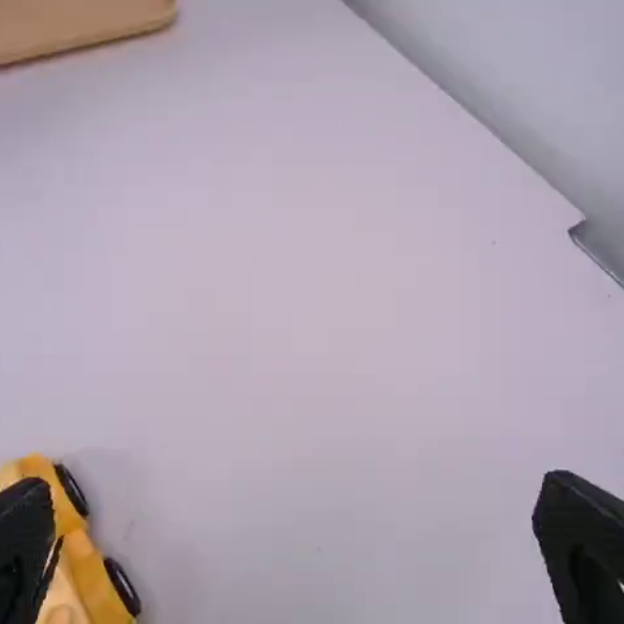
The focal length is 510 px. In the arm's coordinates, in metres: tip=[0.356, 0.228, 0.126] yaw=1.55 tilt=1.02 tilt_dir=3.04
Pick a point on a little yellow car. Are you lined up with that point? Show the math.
Little yellow car: at (91, 590)
Where the gripper would land if it went straight down: (252, 582)
Error right in the picture: about -0.063 m
Error up in the picture: about -0.006 m
Picture right, in the arm's axes = (cos(yaw), sin(yaw)) = (cos(1.55), sin(1.55)) = (0.021, 1.000)
Picture up, in the arm's axes = (-sin(yaw), cos(yaw)) = (-1.000, 0.021)
Move = error right * picture right + error up * picture up = -0.063 * (0.021, 1.000) + (-0.006) * (-1.000, 0.021) = (0.005, -0.063) m
Goal = tip + move = (0.356, 0.228) + (0.005, -0.063) = (0.361, 0.165) m
Distance to move = sqrt(0.005^2 + (-0.063)^2) = 0.063 m
Lined up (within 0.02 m)? 0.063 >= 0.02, so no
